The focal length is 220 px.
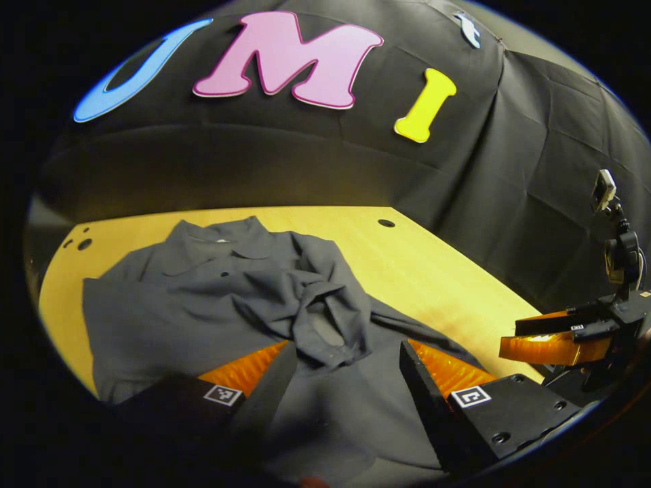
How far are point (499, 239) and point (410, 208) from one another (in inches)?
14.06

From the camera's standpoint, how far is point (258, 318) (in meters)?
0.243

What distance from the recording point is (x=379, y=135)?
502 mm

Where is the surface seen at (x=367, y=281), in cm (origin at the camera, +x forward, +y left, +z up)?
(39.7, -7.9, -8.1)

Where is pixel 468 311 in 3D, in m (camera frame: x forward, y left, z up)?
(0.366, -0.300, -0.163)

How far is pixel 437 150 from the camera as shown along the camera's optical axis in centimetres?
60.1

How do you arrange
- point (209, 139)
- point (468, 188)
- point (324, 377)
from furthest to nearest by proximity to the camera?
point (468, 188)
point (209, 139)
point (324, 377)

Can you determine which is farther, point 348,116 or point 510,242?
point 510,242

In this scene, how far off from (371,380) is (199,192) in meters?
0.550

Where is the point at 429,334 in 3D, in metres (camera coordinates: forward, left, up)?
(0.256, -0.143, -0.146)

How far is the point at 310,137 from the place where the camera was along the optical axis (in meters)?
0.454

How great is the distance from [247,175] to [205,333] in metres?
0.413

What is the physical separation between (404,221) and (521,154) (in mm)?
505

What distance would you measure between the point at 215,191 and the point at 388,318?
49.4 centimetres

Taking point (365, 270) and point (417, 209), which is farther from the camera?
point (417, 209)

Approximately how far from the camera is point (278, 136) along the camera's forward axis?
0.426 m

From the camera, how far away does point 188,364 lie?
155 mm

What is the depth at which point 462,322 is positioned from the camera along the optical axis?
337 millimetres

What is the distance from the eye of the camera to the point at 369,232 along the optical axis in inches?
22.10

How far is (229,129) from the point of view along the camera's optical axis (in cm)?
37.0

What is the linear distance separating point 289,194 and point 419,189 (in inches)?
18.08

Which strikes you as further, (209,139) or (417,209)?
(417,209)

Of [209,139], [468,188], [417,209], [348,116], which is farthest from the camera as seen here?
[417,209]
